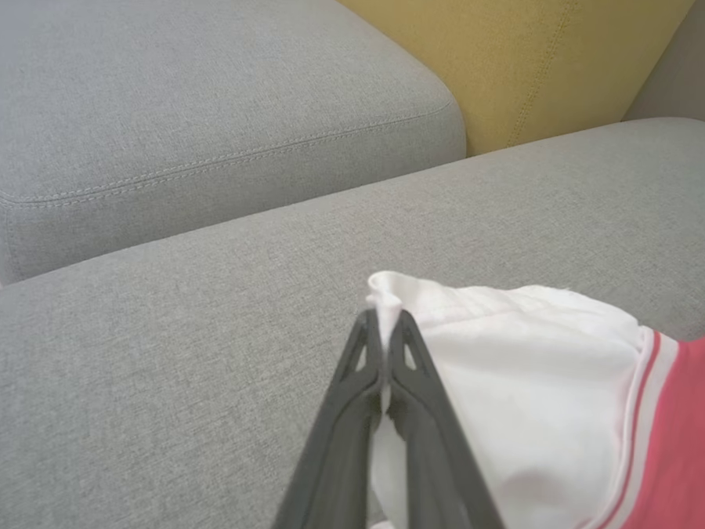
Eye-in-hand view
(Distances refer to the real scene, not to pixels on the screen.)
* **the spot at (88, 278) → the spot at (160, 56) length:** 31.1 cm
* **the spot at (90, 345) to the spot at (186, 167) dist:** 21.4 cm
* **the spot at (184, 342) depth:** 20.2 cm
